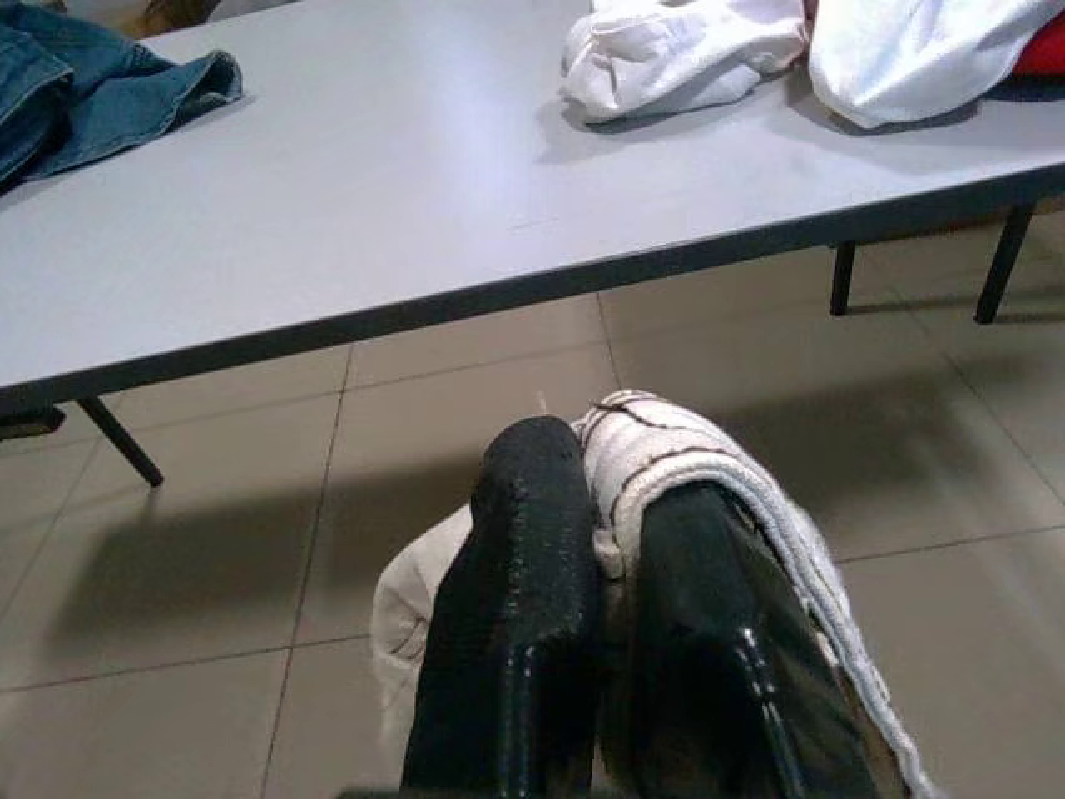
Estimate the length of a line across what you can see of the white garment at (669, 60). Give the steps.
Physical span: about 12.5 cm
Edges: (563, 60), (792, 60)
Span in the image = 792 - 563 = 229 px
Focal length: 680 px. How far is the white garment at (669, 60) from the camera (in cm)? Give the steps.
Distance from the camera = focal length * physical span / span in the image = 680 * 12.5 / 229 = 37.1 cm
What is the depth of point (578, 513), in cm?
7.0
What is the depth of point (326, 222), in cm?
36.6
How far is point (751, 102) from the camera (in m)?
0.36
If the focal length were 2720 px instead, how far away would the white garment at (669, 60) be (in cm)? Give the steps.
Distance from the camera = focal length * physical span / span in the image = 2720 * 12.5 / 229 = 148.5 cm
